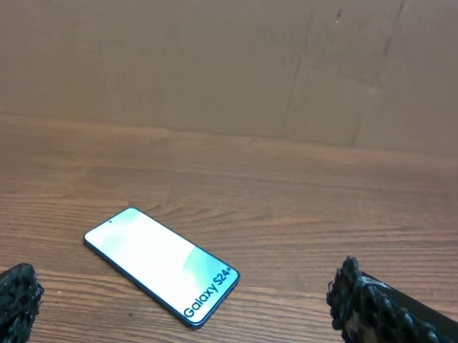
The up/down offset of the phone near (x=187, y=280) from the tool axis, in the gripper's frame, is 15 centimeters down.
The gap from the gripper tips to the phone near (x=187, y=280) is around 21 centimeters.
